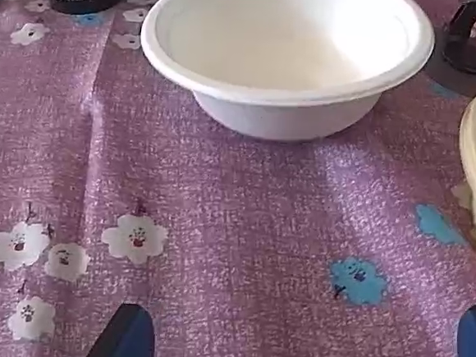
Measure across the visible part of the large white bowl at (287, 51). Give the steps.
Actual size ≈ 12.2 cm
Edge pixels: (144, 51), (431, 51)
Size in pixels = 431 - 144 = 287 px
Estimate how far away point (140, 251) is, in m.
0.188
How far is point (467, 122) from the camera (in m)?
0.204
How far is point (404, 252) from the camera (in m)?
0.198
